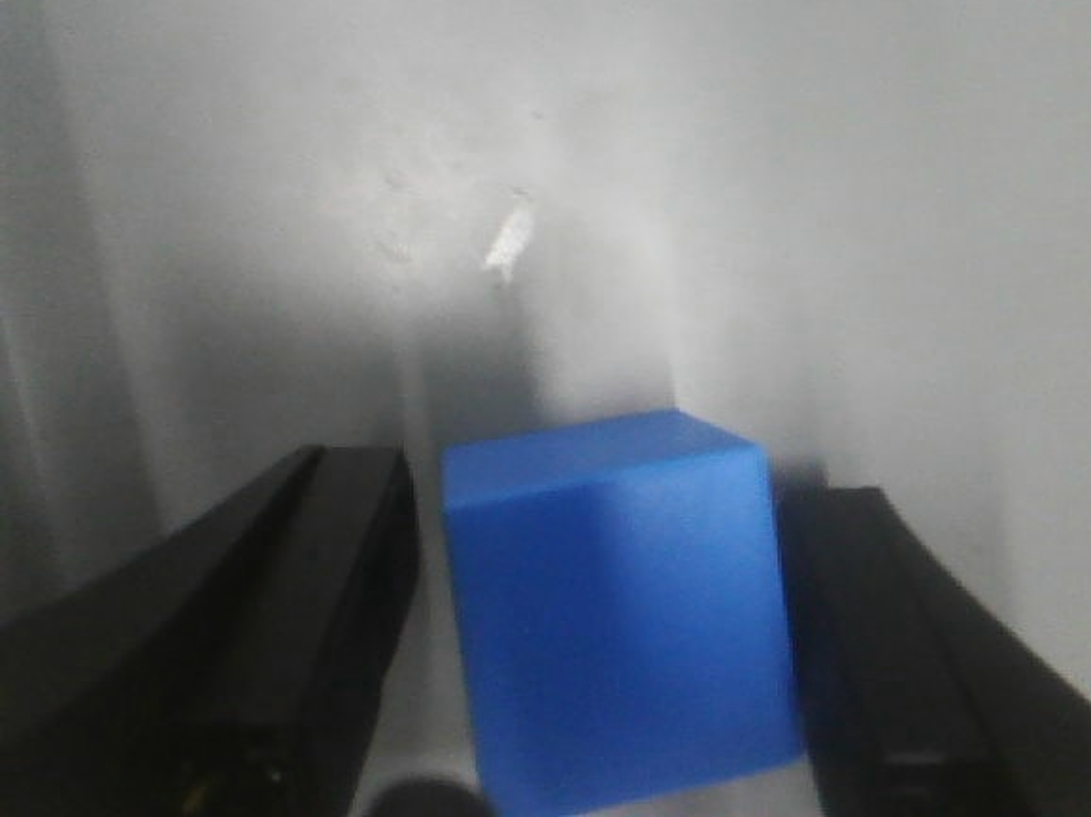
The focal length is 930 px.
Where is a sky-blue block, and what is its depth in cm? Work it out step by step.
Pixel: (623, 627)
Edges: (461, 634), (779, 590)
Apparent size = √((779 - 461)² + (634 - 590)²) = 321 px
Actual size ≈ 3.5 cm
Depth = focal length · actual size / apparent size = 930 · 3.5 / 321 = 10.1 cm
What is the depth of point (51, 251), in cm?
11.9
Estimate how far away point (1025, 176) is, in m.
0.143
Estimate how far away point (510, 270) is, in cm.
13.0
